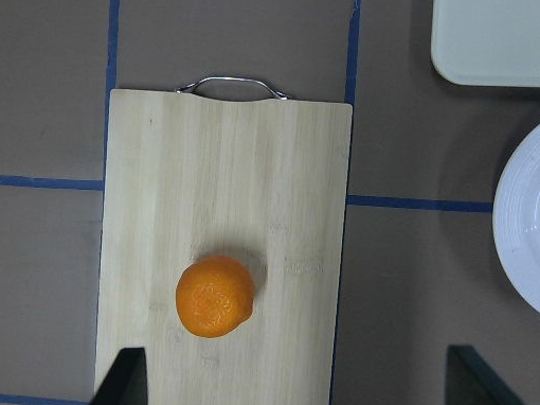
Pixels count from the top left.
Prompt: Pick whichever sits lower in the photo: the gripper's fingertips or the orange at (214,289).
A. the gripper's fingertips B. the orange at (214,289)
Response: A. the gripper's fingertips

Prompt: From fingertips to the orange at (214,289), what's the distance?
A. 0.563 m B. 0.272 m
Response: B. 0.272 m

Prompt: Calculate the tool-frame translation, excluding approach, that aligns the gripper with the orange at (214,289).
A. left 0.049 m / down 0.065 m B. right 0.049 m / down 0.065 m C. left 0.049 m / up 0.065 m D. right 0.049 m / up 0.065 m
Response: A. left 0.049 m / down 0.065 m

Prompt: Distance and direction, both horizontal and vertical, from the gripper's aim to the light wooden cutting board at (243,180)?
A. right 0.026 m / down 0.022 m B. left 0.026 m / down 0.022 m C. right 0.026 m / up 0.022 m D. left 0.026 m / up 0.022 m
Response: D. left 0.026 m / up 0.022 m

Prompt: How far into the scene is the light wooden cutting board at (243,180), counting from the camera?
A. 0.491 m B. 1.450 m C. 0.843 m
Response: A. 0.491 m

